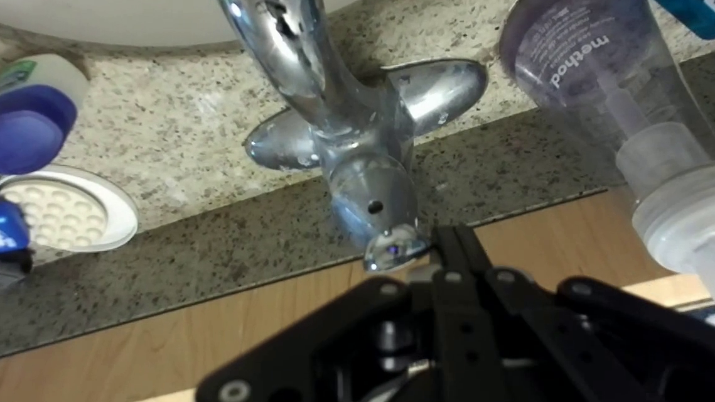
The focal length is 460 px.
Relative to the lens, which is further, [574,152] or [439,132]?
[439,132]

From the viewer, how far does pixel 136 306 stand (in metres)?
0.320

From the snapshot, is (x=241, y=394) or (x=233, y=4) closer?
(x=241, y=394)

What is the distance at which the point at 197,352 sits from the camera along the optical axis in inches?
11.02

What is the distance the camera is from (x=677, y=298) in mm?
216

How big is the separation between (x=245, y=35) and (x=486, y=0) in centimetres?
14.1

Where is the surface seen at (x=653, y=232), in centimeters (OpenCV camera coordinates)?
(11.5, 1.2, 17.7)

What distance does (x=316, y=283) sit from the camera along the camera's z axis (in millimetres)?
281

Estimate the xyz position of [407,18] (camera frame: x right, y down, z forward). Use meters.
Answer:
(0.027, -0.099, 0.251)

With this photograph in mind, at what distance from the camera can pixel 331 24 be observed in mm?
252

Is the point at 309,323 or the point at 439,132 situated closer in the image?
the point at 309,323

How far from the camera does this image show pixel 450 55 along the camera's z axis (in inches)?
10.67

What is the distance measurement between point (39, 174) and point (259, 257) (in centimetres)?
15.1

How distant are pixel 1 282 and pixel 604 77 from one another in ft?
1.388

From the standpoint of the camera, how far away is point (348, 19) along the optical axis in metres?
0.250

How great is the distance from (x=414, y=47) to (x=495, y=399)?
8.90 inches

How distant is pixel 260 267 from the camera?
0.302m

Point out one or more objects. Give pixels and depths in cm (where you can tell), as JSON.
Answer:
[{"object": "tap", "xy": [357, 122], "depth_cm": 22.5}, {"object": "handle", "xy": [395, 250]}, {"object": "purple soap bottle", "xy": [627, 104], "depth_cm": 20.3}, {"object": "blue-lidded jar", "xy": [24, 117], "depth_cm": 21.4}, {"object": "white basin", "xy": [118, 10], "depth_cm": 25.5}]
